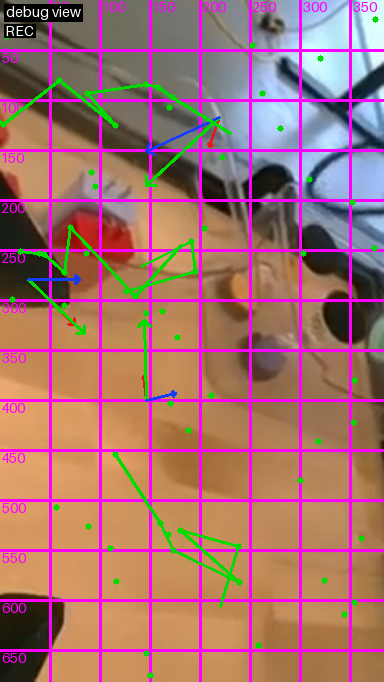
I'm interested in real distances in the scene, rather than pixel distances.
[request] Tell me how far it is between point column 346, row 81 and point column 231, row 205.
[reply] 309.0 cm
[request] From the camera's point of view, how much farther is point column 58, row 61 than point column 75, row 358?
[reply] 9.5 cm
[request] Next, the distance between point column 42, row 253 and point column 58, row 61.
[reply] 53.9 cm
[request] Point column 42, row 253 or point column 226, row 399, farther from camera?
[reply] Point column 226, row 399
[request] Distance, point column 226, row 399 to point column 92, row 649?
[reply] 24.3 cm
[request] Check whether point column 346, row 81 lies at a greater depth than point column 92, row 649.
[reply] Yep
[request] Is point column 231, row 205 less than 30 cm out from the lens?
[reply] Nope
